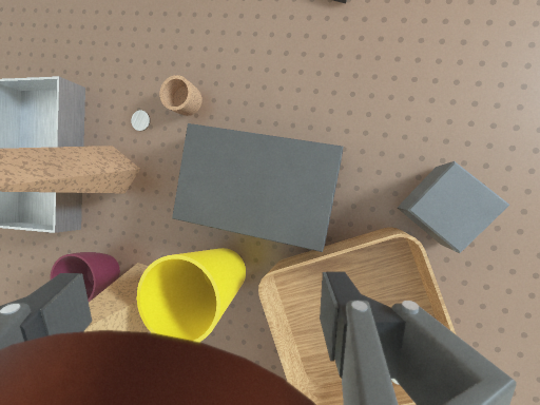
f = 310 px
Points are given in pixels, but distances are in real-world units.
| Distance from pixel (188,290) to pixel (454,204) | 24.5 cm |
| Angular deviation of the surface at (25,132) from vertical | 89° |
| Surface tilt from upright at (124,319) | 0° |
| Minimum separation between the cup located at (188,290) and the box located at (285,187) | 2.1 cm |
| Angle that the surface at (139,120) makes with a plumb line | 90° |
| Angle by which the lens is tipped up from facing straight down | 13° |
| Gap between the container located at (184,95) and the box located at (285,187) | 2.2 cm |
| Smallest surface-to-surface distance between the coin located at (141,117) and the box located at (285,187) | 6.8 cm |
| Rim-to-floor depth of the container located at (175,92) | 2.0 cm |
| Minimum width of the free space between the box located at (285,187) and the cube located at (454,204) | 5.9 cm |
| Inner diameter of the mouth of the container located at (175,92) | 2.8 cm |
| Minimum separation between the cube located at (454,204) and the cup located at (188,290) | 15.6 cm |
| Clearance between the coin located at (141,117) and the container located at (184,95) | 3.3 cm |
